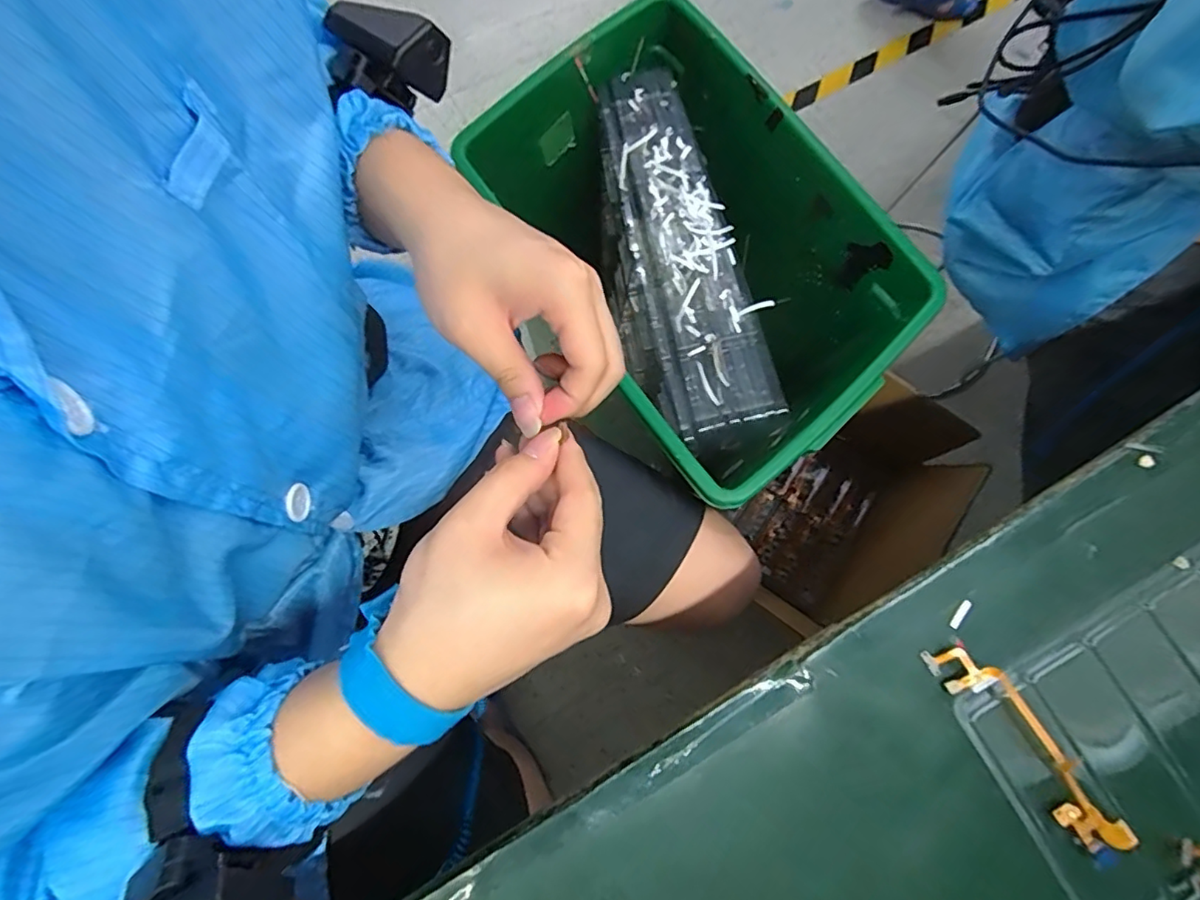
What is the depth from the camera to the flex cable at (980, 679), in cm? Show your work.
Edges: (948, 647), (1118, 851)
Actual span parallel to the image plane ≈ 14.2 cm
Span in pixels = √((1118 - 948)² + (851 - 647)²) = 266 px
Focal length ≈ 560 px
Depth = focal length · actual span / span in pixels = 560 · 14.2 / 266 = 29.9 cm
